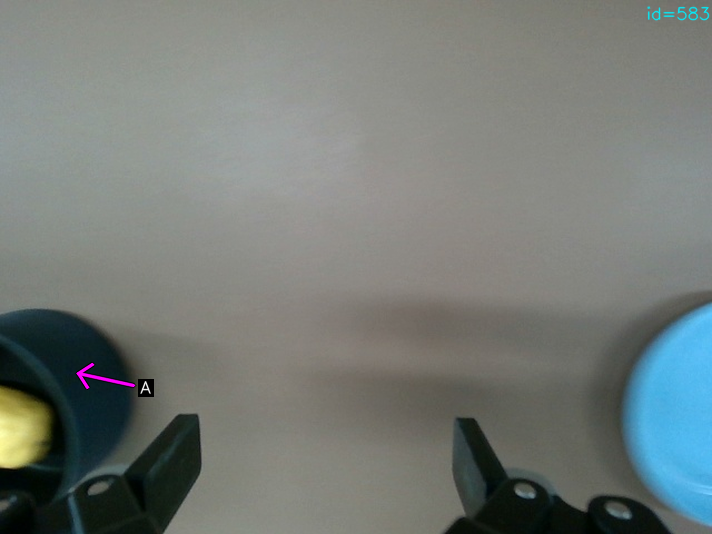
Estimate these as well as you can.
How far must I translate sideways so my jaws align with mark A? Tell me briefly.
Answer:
203 mm left.
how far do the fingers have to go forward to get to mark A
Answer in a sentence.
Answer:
That'd be 162 mm.
